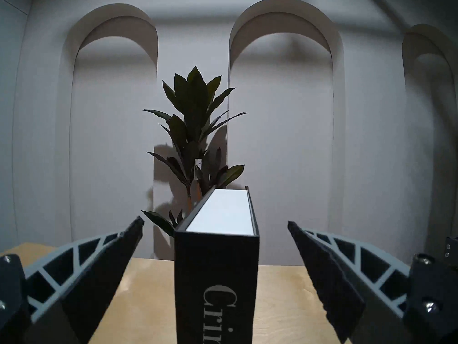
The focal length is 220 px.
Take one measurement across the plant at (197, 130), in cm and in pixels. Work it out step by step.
Physical size ≈ 69.9 cm
Edge pixels: (165, 83), (232, 181)
Size in pixels = sqrt((232 - 165)^2 + (181 - 83)^2) = 119 px
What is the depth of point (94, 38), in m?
1.659
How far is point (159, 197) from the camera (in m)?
1.502
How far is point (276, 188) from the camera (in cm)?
164.9
